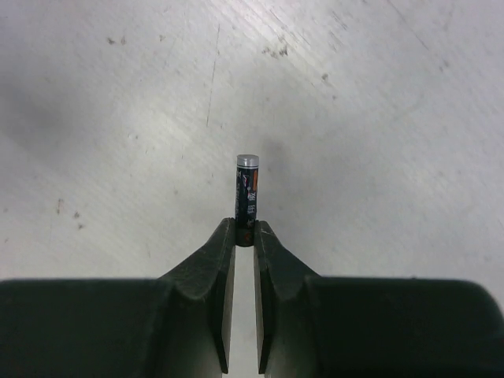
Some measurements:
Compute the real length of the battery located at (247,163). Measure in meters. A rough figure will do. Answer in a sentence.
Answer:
The longest visible dimension of the battery located at (247,163) is 0.04 meters.
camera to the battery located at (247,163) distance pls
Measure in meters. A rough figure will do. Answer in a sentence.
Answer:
The camera is separated from the battery located at (247,163) by 0.13 meters.
